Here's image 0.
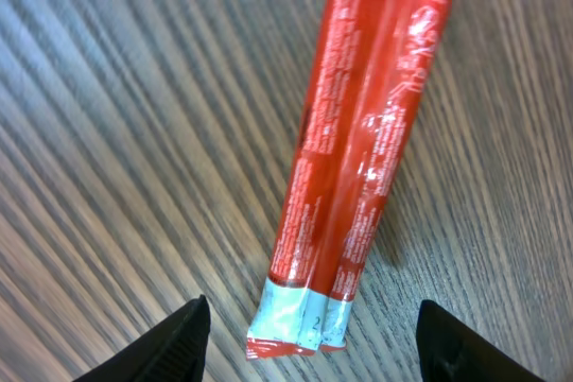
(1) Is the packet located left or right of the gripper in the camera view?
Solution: right
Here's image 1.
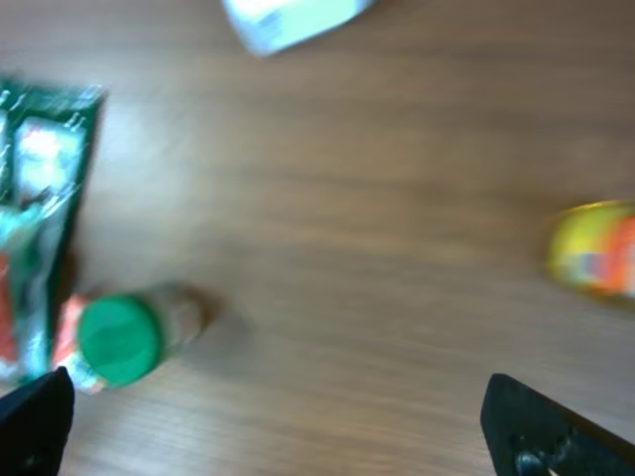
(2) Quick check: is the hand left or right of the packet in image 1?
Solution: right
